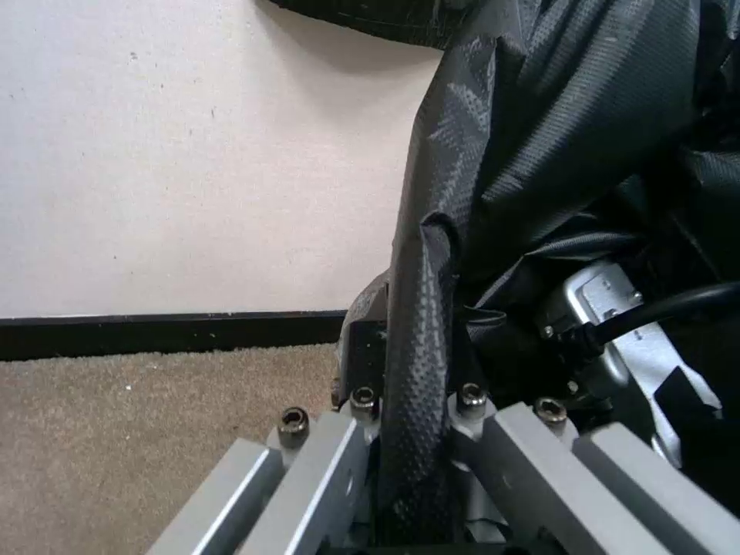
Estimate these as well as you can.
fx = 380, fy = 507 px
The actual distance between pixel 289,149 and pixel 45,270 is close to 13.0 inches.
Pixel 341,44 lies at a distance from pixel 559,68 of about 14.2 inches.
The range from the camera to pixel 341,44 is 17.0 inches.
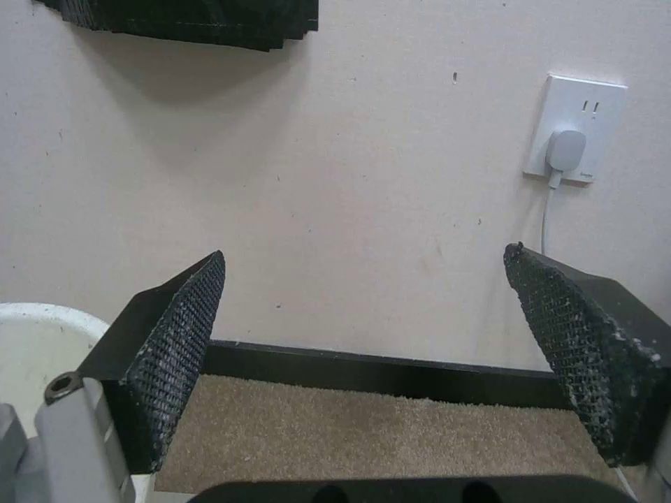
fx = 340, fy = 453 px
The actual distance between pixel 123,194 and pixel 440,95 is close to 16.7 inches.
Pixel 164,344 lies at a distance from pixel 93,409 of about 0.8 inches.
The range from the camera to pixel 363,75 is 15.3 inches.
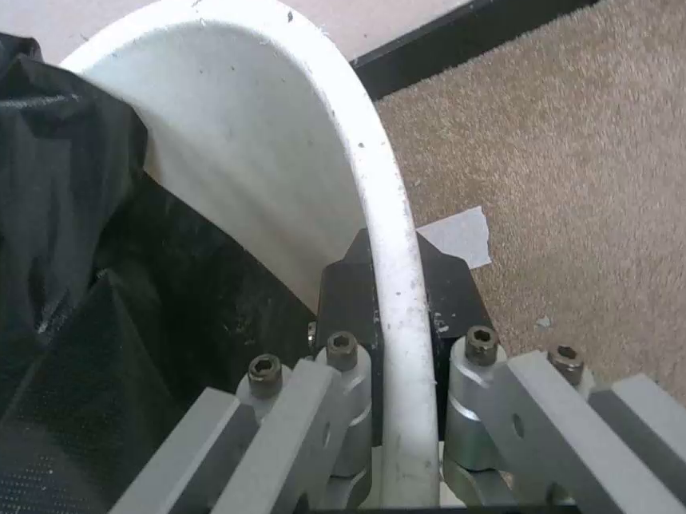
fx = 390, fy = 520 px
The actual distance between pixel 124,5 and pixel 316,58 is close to 14.4 inches.
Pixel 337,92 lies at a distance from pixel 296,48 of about 0.9 inches.
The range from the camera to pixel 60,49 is 16.5 inches.
